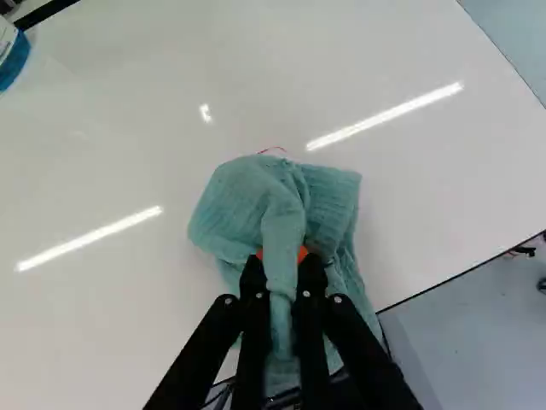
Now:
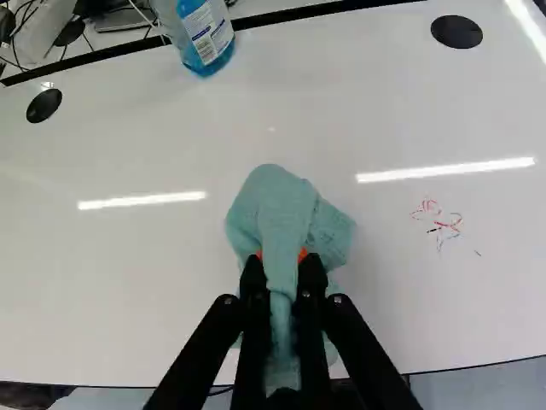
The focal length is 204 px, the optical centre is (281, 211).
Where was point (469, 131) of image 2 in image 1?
[293, 67]
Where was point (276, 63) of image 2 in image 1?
[74, 48]
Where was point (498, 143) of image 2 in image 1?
[325, 71]
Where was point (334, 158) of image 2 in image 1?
[149, 142]
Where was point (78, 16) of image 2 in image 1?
out of view
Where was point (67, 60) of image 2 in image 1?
out of view
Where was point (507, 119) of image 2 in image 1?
[333, 40]
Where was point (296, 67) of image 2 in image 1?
[95, 45]
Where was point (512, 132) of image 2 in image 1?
[340, 54]
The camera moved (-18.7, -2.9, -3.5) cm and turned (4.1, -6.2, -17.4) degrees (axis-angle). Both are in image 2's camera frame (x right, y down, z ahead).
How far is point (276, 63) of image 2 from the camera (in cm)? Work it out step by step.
In image 1: (74, 48)
Lens distortion: too large to triangulate
Estimated depth ≈ 37.5 cm
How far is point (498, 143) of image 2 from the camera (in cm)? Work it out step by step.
In image 1: (325, 71)
Lens distortion: too large to triangulate
Estimated depth ≈ 28.9 cm
